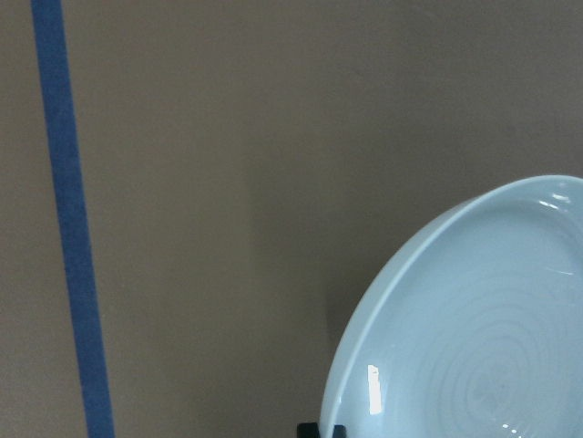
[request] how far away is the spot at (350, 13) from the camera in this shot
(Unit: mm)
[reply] roughly 192 mm
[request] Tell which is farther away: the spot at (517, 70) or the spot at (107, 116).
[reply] the spot at (517, 70)
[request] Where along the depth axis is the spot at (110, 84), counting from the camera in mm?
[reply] roughly 168 mm
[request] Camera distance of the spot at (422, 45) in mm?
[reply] roughly 204 mm
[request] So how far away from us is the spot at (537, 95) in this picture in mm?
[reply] roughly 224 mm
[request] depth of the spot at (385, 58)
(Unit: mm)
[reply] roughly 199 mm
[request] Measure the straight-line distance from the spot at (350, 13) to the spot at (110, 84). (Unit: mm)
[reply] roughly 108 mm
